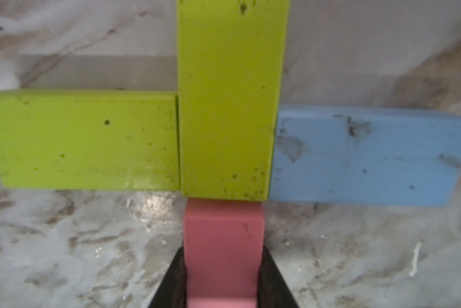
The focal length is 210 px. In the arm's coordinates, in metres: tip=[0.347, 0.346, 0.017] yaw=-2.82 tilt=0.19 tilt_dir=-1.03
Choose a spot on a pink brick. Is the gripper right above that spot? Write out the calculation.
Pink brick: at (225, 245)
Where the gripper would land: (224, 258)
Gap right in the picture ≈ 0.001 m
Gap up in the picture ≈ 0.021 m
Picture right, in the arm's axes = (cos(yaw), sin(yaw)) = (cos(-2.82), sin(-2.82)) = (-0.949, -0.316)
Picture up, in the arm's axes = (-sin(yaw), cos(yaw)) = (0.316, -0.949)
Move = gap right × picture right + gap up × picture up = 0.001 × (-0.949, -0.316) + 0.021 × (0.316, -0.949) = (0.006, -0.020) m
Target = tip + move = (0.347, 0.346) + (0.006, -0.020) = (0.353, 0.326) m
Distance to move = √(0.006² + (-0.020)²) = 0.021 m
Lined up (within 0.02 m)? 0.021 ≥ 0.02, so no
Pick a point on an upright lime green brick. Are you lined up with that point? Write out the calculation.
Upright lime green brick: at (229, 81)
Where the gripper would land: (224, 258)
Gap right in the picture ≈ 0.001 m
Gap up in the picture ≈ 0.072 m
Picture right, in the arm's axes = (cos(yaw), sin(yaw)) = (cos(-2.82), sin(-2.82)) = (-0.949, -0.316)
Picture up, in the arm's axes = (-sin(yaw), cos(yaw)) = (0.316, -0.949)
Move = gap right × picture right + gap up × picture up = 0.001 × (-0.949, -0.316) + 0.072 × (0.316, -0.949) = (0.022, -0.069) m
Target = tip + move = (0.347, 0.346) + (0.022, -0.069) = (0.369, 0.277) m
Distance to move = √(0.022² + (-0.069)²) = 0.072 m
Lined up (within 0.02 m)? 0.072 ≥ 0.02, so no
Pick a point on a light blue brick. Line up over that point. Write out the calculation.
Light blue brick: at (366, 157)
Where the gripper would land: (224, 258)
Gap right in the picture ≈ 0.045 m
Gap up in the picture ≈ 0.052 m
Picture right, in the arm's axes = (cos(yaw), sin(yaw)) = (cos(-2.82), sin(-2.82)) = (-0.949, -0.316)
Picture up, in the arm's axes = (-sin(yaw), cos(yaw)) = (0.316, -0.949)
Move = gap right × picture right + gap up × picture up = 0.045 × (-0.949, -0.316) + 0.052 × (0.316, -0.949) = (-0.026, -0.064) m
Target = tip + move = (0.347, 0.346) + (-0.026, -0.064) = (0.321, 0.282) m
Distance to move = √((-0.026)² + (-0.064)²) = 0.069 m
Lined up to begin with (within 0.02 m)? 0.069 ≥ 0.02, so no
